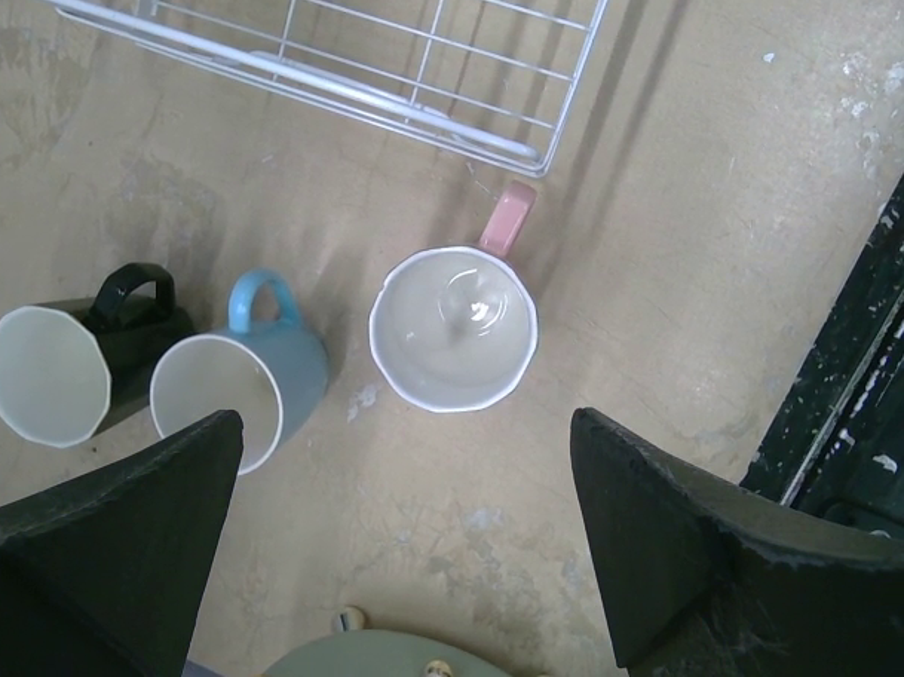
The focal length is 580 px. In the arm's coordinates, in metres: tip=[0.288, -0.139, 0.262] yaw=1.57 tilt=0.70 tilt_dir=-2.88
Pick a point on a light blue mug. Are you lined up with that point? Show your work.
Light blue mug: at (213, 373)
Spot straight below the gripper: (499, 306)
Offset right in the picture ≈ -0.174 m
Offset up in the picture ≈ -0.039 m
Picture right, in the arm's axes = (cos(yaw), sin(yaw)) = (cos(1.57), sin(1.57)) = (0.001, 1.000)
Picture up, in the arm's axes = (-sin(yaw), cos(yaw)) = (-1.000, 0.001)
Move = offset right · picture right + offset up · picture up = -0.174 · (0.001, 1.000) + (-0.039) · (-1.000, 0.001) = (0.039, -0.174) m
Goal = tip + move = (0.288, -0.139) + (0.039, -0.174) = (0.327, -0.313) m
Length of the move = √(0.039² + (-0.174)²) = 0.178 m
Lined up (within 0.02 m)? 0.178 ≥ 0.02, so no
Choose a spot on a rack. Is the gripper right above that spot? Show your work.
Rack: at (456, 57)
Spot straight below the gripper: (499, 306)
Offset right in the picture ≈ -0.029 m
Offset up in the picture ≈ 0.159 m
Picture right, in the arm's axes = (cos(yaw), sin(yaw)) = (cos(1.57), sin(1.57)) = (0.001, 1.000)
Picture up, in the arm's axes = (-sin(yaw), cos(yaw)) = (-1.000, 0.001)
Move = offset right · picture right + offset up · picture up = -0.029 · (0.001, 1.000) + 0.159 · (-1.000, 0.001) = (-0.159, -0.029) m
Goal = tip + move = (0.288, -0.139) + (-0.159, -0.029) = (0.129, -0.168) m
Length of the move = √((-0.159)² + (-0.029)²) = 0.162 m
Lined up (within 0.02 m)? 0.162 ≥ 0.02, so no
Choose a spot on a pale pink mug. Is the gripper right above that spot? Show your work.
Pale pink mug: at (453, 316)
Spot straight below the gripper: (499, 306)
Offset right in the picture ≈ -0.031 m
Offset up in the picture ≈ -0.008 m
Picture right, in the arm's axes = (cos(yaw), sin(yaw)) = (cos(1.57), sin(1.57)) = (0.001, 1.000)
Picture up, in the arm's axes = (-sin(yaw), cos(yaw)) = (-1.000, 0.001)
Move = offset right · picture right + offset up · picture up = -0.031 · (0.001, 1.000) + (-0.008) · (-1.000, 0.001) = (0.008, -0.031) m
Goal = tip + move = (0.288, -0.139) + (0.008, -0.031) = (0.296, -0.170) m
Length of the move = √(0.008² + (-0.031)²) = 0.032 m
Lined up (within 0.02 m)? 0.032 ≥ 0.02, so no
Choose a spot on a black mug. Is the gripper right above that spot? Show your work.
Black mug: at (67, 364)
Spot straight below the gripper: (499, 306)
Offset right in the picture ≈ -0.236 m
Offset up in the picture ≈ -0.025 m
Picture right, in the arm's axes = (cos(yaw), sin(yaw)) = (cos(1.57), sin(1.57)) = (0.001, 1.000)
Picture up, in the arm's axes = (-sin(yaw), cos(yaw)) = (-1.000, 0.001)
Move = offset right · picture right + offset up · picture up = -0.236 · (0.001, 1.000) + (-0.025) · (-1.000, 0.001) = (0.025, -0.236) m
Goal = tip + move = (0.288, -0.139) + (0.025, -0.236) = (0.313, -0.375) m
Length of the move = √(0.025² + (-0.236)²) = 0.237 m
Lined up (within 0.02 m)? 0.237 ≥ 0.02, so no
